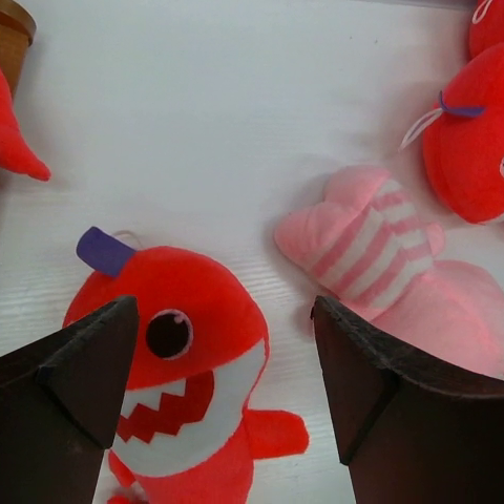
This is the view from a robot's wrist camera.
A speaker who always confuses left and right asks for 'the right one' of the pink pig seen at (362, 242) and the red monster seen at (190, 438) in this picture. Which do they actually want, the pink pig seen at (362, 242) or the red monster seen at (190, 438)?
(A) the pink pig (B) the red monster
(B) the red monster

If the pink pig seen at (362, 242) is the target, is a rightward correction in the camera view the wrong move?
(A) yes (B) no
(B) no

